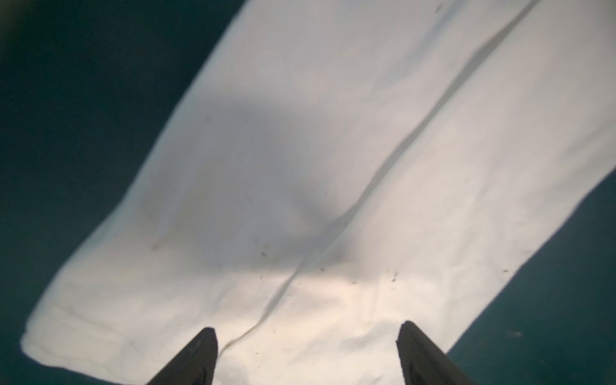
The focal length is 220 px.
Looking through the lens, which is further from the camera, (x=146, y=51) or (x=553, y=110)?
(x=553, y=110)

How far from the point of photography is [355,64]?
4.58 inches

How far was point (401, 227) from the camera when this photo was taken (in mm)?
138

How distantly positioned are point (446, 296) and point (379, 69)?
15.0 cm

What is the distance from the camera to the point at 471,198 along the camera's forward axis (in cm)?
13.8

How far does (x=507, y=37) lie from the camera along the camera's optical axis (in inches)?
4.75

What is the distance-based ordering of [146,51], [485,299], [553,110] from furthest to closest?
[485,299], [553,110], [146,51]

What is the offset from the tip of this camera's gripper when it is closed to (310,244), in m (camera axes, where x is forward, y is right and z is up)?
(0.046, 0.005, 0.024)

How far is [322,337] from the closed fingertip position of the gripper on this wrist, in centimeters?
7.2

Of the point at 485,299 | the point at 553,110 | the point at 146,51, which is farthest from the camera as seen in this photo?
the point at 485,299

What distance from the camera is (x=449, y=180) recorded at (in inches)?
5.26

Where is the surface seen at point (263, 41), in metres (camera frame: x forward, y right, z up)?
(0.112, -0.021, 0.078)

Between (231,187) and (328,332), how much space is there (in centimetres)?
11.4

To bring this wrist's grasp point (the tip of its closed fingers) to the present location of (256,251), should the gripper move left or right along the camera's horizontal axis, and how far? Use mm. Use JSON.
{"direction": "left", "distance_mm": 29}

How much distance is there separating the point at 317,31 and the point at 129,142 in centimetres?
11.5

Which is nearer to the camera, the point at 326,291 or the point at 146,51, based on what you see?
the point at 146,51

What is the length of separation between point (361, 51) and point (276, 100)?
0.052 meters

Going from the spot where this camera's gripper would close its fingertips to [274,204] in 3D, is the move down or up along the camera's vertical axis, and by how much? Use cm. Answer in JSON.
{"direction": "up", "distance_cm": 4.9}

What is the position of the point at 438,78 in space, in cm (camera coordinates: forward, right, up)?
(12.0, 7.6, 6.5)

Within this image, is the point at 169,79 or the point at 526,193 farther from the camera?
the point at 526,193

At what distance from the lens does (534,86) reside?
0.128 m

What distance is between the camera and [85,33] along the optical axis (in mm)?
105

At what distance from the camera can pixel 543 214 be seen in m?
0.149

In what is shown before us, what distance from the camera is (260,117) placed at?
0.119 meters

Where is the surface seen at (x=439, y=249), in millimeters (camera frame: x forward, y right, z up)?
(143, 92, -30)

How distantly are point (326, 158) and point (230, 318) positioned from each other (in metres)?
0.115

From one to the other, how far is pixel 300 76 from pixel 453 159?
102mm
